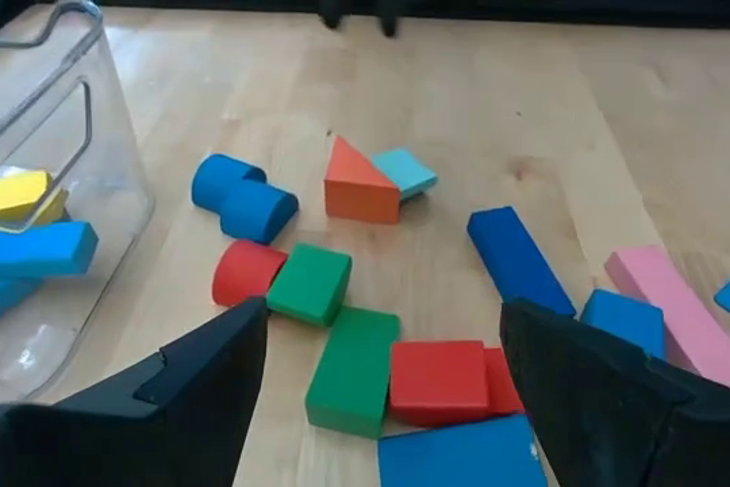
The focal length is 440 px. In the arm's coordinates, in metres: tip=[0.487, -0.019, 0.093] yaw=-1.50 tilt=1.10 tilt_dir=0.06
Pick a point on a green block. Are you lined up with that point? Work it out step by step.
Green block: at (353, 368)
Spot straight below the gripper: (366, 445)
Offset right in the picture ≈ -0.005 m
Offset up in the picture ≈ 0.026 m
Picture right, in the arm's axes = (cos(yaw), sin(yaw)) = (cos(-1.50), sin(-1.50)) = (0.071, -0.997)
Picture up, in the arm's axes = (-sin(yaw), cos(yaw)) = (0.997, 0.071)
Move = offset right · picture right + offset up · picture up = -0.005 · (0.071, -0.997) + 0.026 · (0.997, 0.071) = (0.026, 0.007) m
Goal = tip + move = (0.487, -0.019) + (0.026, 0.007) = (0.513, -0.012) m
Distance to move = √(0.026² + 0.007²) = 0.027 m
Lined up (within 0.02 m)? 0.027 ≥ 0.02, so no
